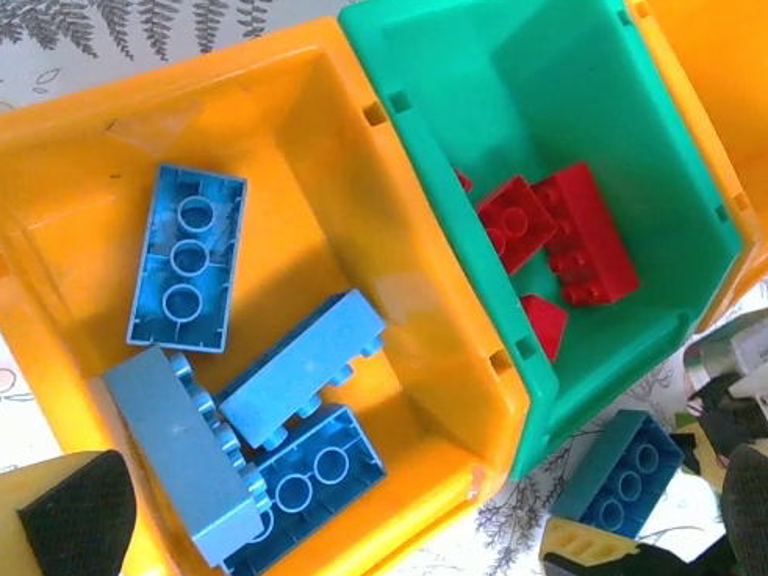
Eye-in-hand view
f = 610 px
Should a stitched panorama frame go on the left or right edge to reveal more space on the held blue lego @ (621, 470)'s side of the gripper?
right
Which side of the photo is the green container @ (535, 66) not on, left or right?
left
